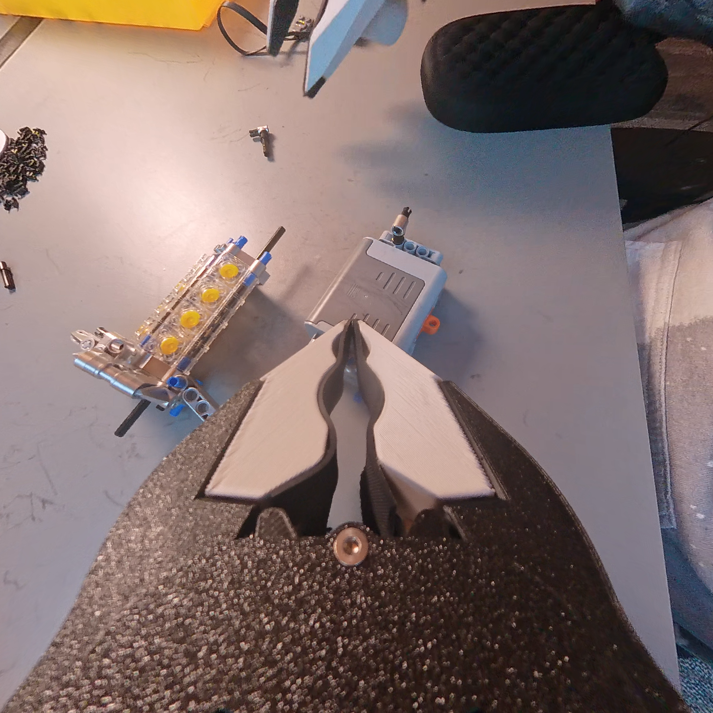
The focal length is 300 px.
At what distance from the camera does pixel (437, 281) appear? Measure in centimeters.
I'd estimate 16.3 centimeters.
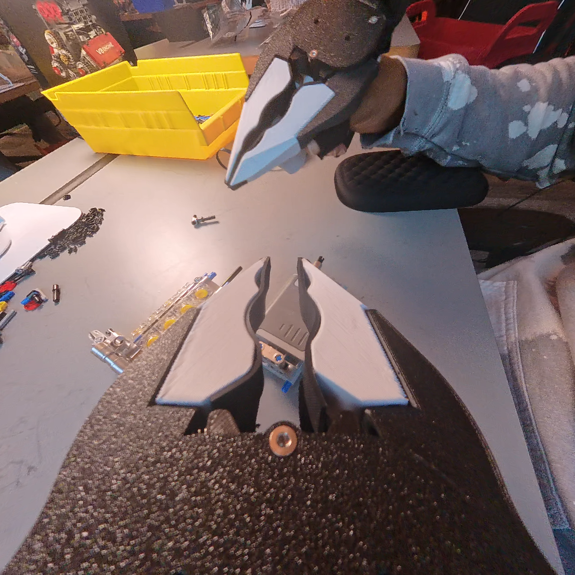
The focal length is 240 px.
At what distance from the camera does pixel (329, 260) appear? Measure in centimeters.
I'd estimate 25.9 centimeters.
